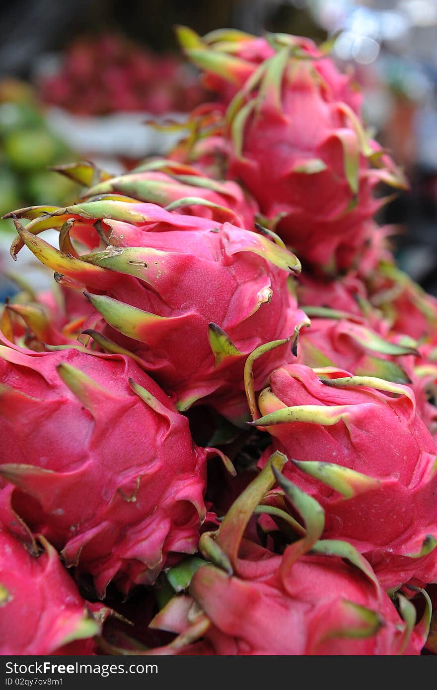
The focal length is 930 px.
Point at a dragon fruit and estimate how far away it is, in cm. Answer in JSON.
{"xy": [178, 293], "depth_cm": 41.4}
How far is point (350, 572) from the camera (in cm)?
40.5
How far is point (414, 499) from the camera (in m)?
0.41
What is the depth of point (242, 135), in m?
0.48
